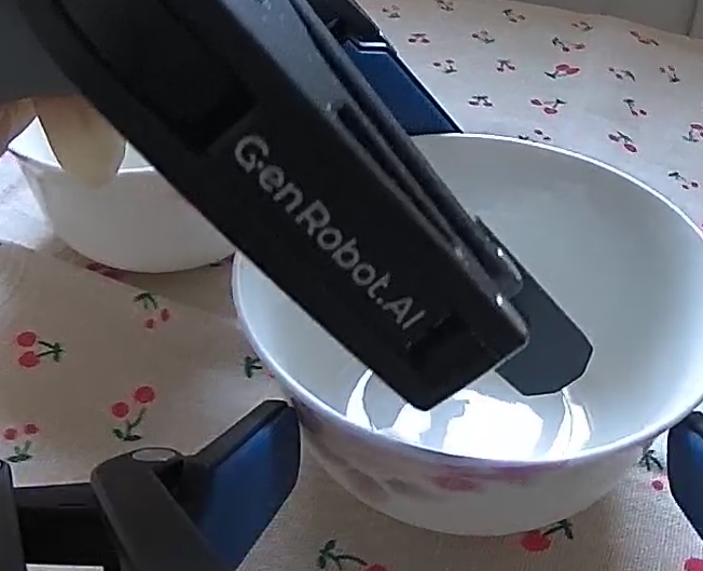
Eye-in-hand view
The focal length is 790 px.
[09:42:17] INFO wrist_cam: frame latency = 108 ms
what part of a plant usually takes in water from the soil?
the roots usually take in water from the soil.
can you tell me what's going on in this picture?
a black gripper-like device with 'GenRobot.AI' written on it is reaching over a shiny white bowl. another white bowl sits behind it on the left, with someone's fingers near it. everything is on a pale cloth with a cherry print, and dark jaws with blue pads show at the edges.
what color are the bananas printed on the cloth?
they're not bananas, the cloth is printed with little red cherries and green leaves.
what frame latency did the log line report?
108 ms
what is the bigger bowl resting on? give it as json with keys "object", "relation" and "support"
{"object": "bigger bowl", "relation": "on", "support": "cherry-print cloth"}
Given 4.1 cm, is pixel 308,177 nearer the camera than that? (Y/N)
N
Depth-wise, how much farther is pixel 78,444 than the bowl near 638,284?
approximately 3.6 cm
